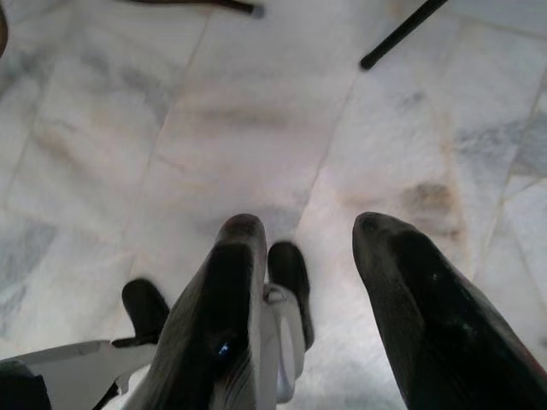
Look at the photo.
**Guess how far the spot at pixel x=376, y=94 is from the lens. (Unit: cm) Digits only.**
65.1

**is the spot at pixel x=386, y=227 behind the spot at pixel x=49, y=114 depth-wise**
No.

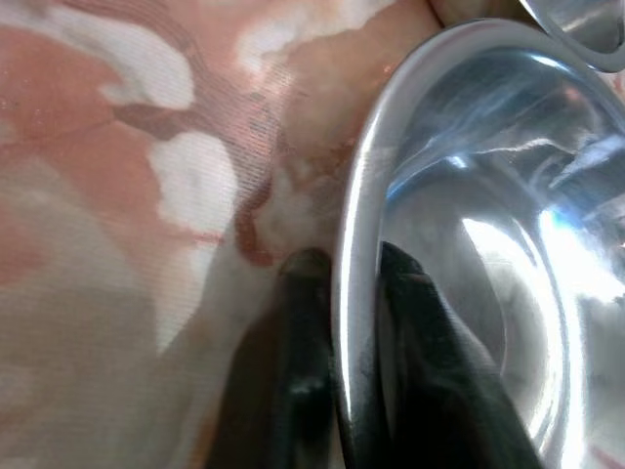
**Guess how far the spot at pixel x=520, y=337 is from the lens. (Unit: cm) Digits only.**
15.0

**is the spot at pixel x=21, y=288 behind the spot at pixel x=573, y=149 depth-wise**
No.

